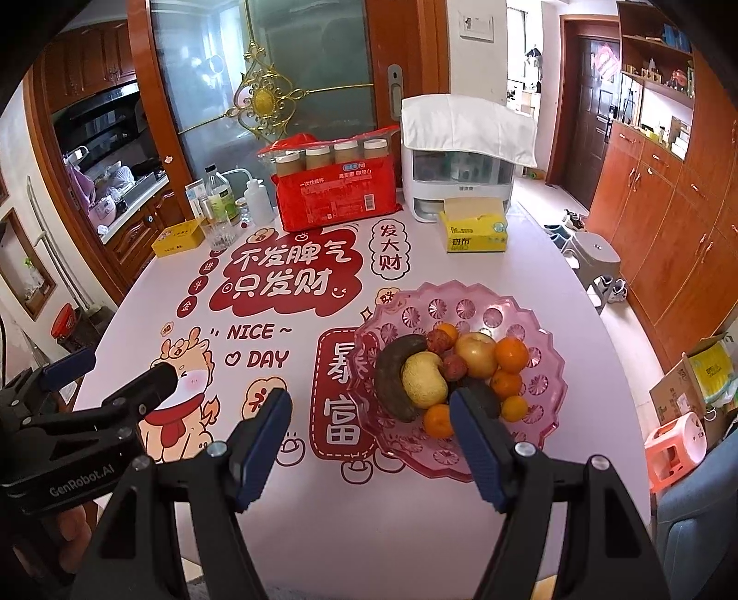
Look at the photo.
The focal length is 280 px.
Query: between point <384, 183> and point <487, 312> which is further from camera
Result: point <384, 183>
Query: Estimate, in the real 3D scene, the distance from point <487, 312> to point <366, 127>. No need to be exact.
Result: 595 millimeters
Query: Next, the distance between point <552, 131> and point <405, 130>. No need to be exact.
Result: 3046 millimeters
